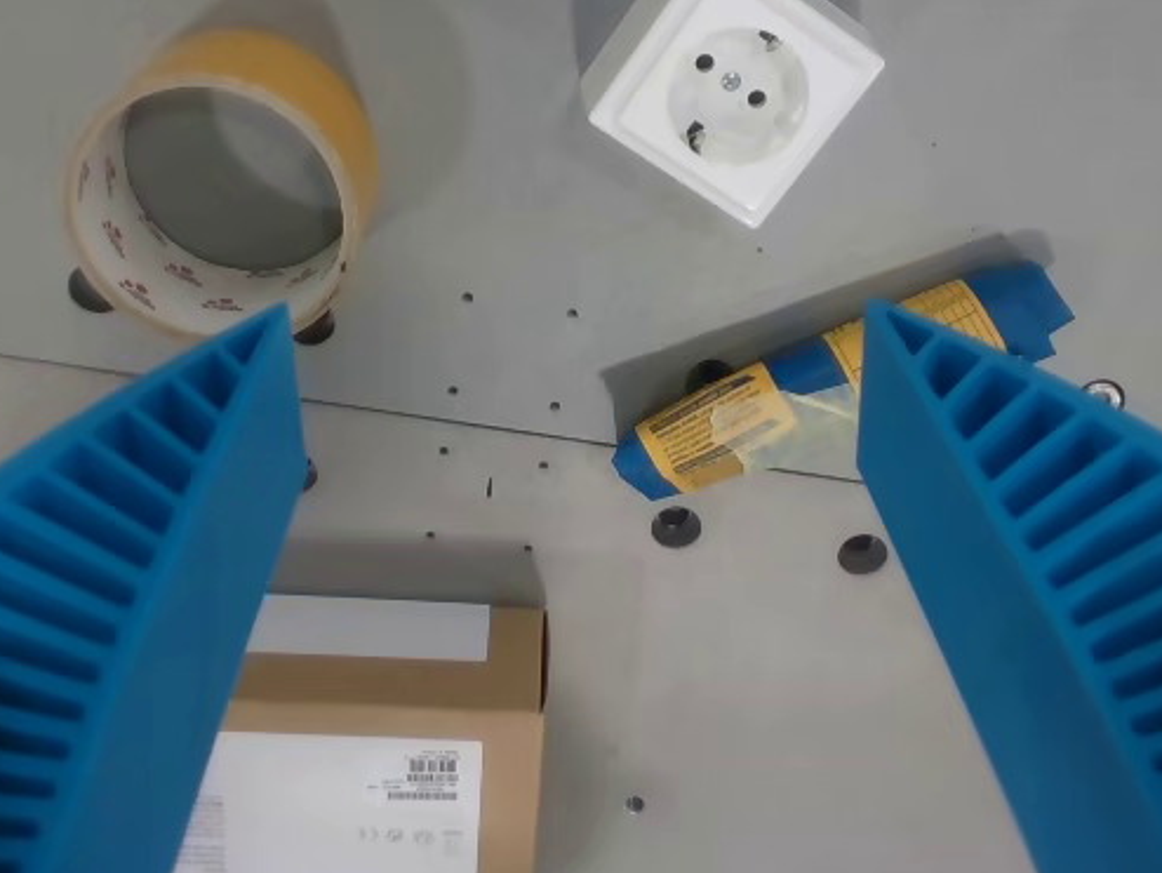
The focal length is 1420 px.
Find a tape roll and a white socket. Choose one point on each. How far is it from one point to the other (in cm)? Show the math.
Tape roll: pixel (187, 295), depth ≈ 44.5 cm
White socket: pixel (725, 76), depth ≈ 41.4 cm
Difference across the image ≈ 17.7 cm
Depth difference = 44.5 − 41.4 = 3.1 cm
Total distance = √(difference across the image² + depth difference²) = √(17.7² + 3.1²) = 18.0 cm
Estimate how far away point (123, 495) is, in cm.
11.9
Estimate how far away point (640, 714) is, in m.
0.558
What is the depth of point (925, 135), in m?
0.456
